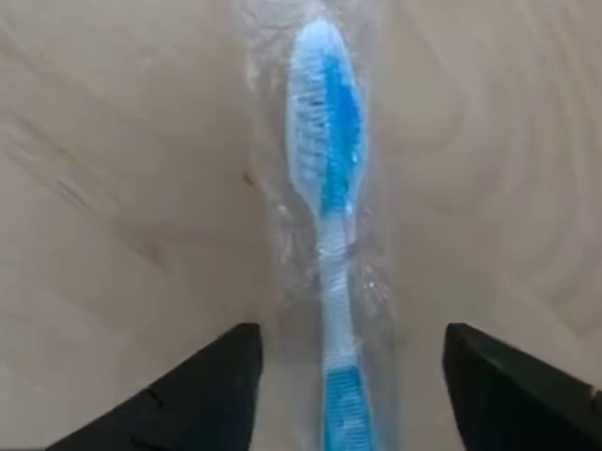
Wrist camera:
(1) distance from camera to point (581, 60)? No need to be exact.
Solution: 0.10m.
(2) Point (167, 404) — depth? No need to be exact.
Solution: 0.07m.
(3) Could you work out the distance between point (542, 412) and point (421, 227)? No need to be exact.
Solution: 0.04m.
